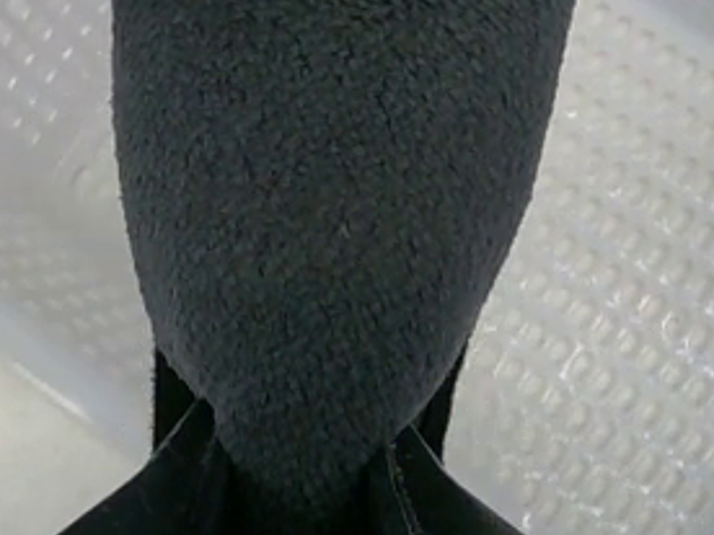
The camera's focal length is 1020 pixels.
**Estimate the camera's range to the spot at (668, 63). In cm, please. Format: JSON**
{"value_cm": 37.7}

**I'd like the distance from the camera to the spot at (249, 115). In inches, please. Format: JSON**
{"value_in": 4.2}

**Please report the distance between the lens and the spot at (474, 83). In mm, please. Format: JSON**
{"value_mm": 110}

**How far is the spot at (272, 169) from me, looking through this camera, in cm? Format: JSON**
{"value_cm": 10.6}

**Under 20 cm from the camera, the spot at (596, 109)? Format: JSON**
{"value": false}

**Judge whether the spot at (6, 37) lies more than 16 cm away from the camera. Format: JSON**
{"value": true}

